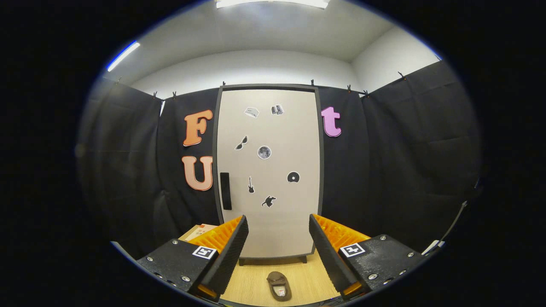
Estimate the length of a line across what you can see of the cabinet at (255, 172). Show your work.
Actual size ≈ 36.5 cm
Edges: (213, 172), (323, 172)
Size in the image = 323 - 213 = 110 px
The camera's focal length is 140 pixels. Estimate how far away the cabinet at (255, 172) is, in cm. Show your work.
Depth = focal length × actual size / size in the image = 140 × 36.5 / 110 = 46.5 cm
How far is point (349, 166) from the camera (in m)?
1.072
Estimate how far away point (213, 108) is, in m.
1.001
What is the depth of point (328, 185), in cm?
106.7
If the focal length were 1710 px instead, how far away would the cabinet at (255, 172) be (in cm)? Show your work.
Depth = focal length × actual size / size in the image = 1710 × 36.5 / 110 = 567.4 cm
